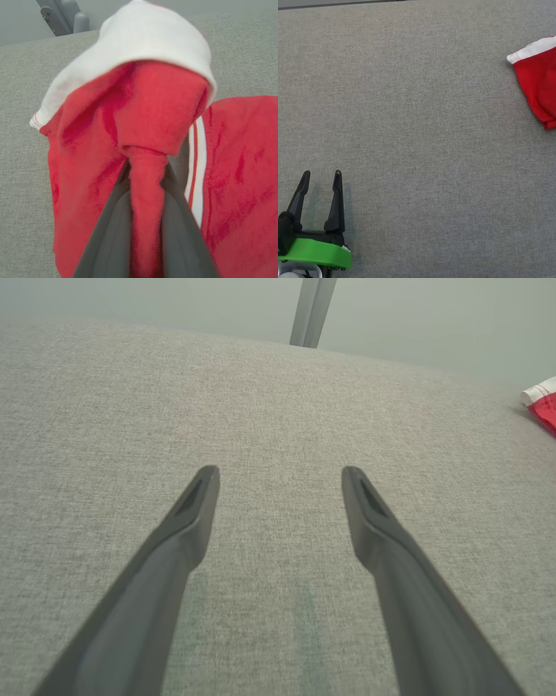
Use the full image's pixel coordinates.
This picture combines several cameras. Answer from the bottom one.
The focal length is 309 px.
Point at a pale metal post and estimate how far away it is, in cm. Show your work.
Position in the image: (317, 292)
Opposite edges: (300, 289), (331, 296)
Size in pixels = sqrt((331 - 300)**2 + (296 - 289)**2) = 32 px
Real size ~ 6.7 cm
Depth = focal length * real size / size in pixels = 309 * 6.7 / 32 = 64.7 cm
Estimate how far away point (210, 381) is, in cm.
24.8
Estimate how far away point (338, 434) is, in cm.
22.6
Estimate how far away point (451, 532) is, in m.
0.179
